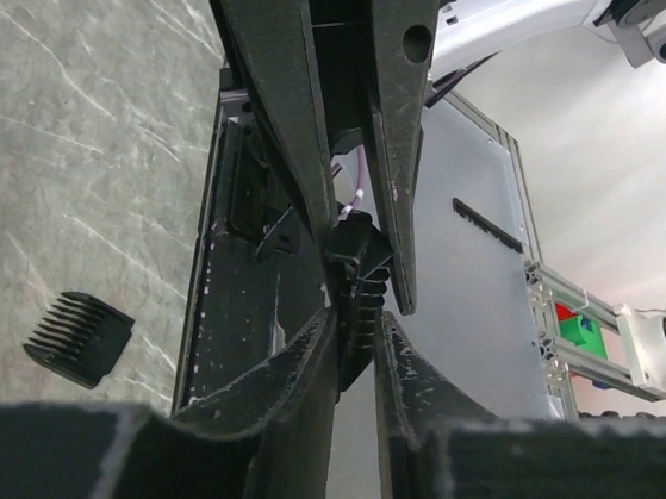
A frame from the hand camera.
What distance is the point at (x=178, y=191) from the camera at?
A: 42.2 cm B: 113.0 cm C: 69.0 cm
A: 42.2 cm
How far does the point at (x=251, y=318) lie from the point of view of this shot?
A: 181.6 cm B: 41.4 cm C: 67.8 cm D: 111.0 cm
B: 41.4 cm
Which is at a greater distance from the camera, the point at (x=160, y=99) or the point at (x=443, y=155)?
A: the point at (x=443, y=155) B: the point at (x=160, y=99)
A: the point at (x=443, y=155)
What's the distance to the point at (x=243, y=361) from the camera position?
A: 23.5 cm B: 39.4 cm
B: 39.4 cm
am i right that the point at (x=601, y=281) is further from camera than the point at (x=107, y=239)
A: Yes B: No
A: Yes
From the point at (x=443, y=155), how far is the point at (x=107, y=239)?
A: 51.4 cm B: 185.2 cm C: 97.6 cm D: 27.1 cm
A: 51.4 cm
